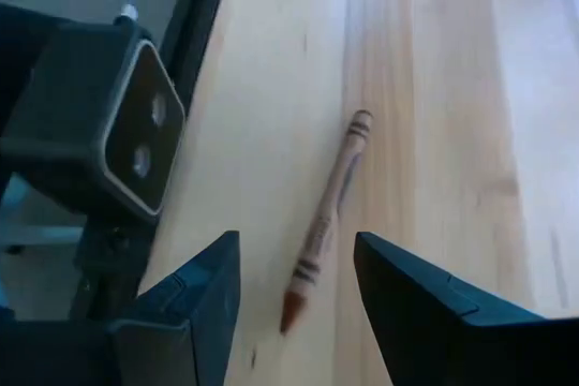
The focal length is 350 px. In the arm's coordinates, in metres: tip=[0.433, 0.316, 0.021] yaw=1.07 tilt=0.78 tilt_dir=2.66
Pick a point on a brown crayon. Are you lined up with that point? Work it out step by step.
Brown crayon: at (324, 224)
Going straight down, the gripper lands at: (304, 260)
Gap right in the picture ≈ 0.007 m
Gap up in the picture ≈ 0.013 m
Picture right, in the arm's axes = (cos(yaw), sin(yaw)) = (cos(1.07), sin(1.07)) = (0.480, 0.877)
Picture up, in the arm's axes = (-sin(yaw), cos(yaw)) = (-0.877, 0.480)
Move = gap right · picture right + gap up · picture up = 0.007 · (0.480, 0.877) + 0.013 · (-0.877, 0.480) = (-0.008, 0.012) m
New position = tip + move = (0.433, 0.316) + (-0.008, 0.012) = (0.425, 0.328) m
Distance to move = √((-0.008)² + 0.012²) = 0.014 m
Lined up (within 0.02 m)? 0.014 < 0.02, so yes
